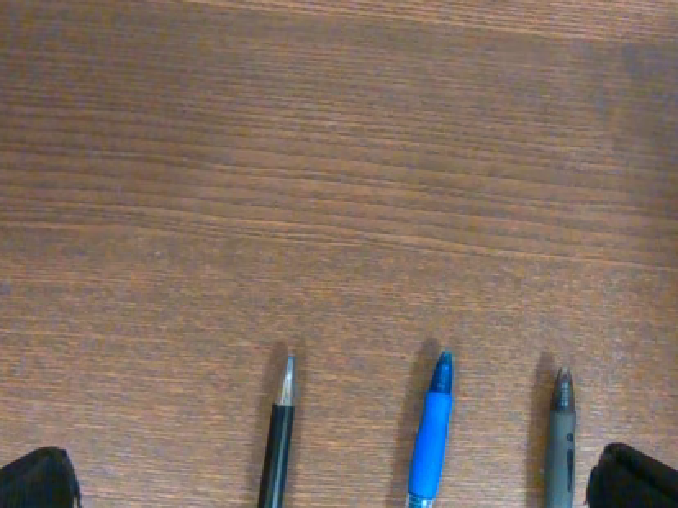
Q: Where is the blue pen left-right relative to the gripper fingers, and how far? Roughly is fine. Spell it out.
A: right by four centimetres
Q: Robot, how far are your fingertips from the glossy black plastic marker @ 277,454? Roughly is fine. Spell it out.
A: twelve centimetres
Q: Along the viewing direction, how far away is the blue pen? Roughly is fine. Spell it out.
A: twenty-one centimetres
